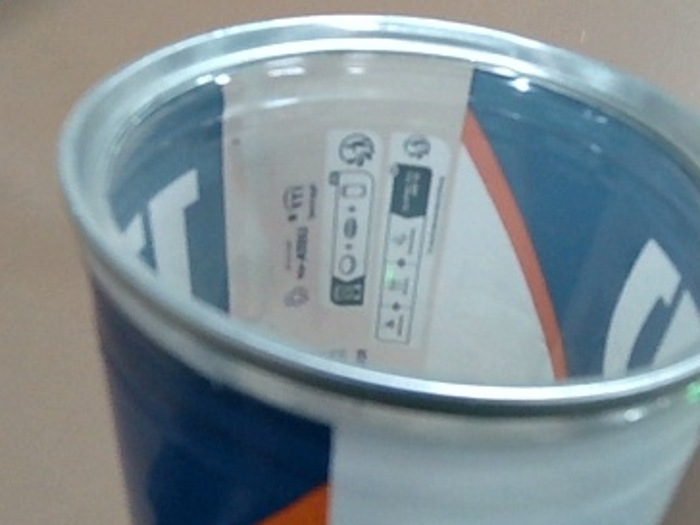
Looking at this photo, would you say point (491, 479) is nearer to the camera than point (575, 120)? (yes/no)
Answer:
yes
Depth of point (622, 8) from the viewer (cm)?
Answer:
58.6 centimetres
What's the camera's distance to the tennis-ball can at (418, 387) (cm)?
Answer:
7.2 centimetres
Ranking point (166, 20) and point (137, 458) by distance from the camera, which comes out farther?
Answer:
point (166, 20)
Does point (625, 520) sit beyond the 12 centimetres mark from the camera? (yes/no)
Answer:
no
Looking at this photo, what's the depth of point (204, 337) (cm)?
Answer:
7.6 centimetres
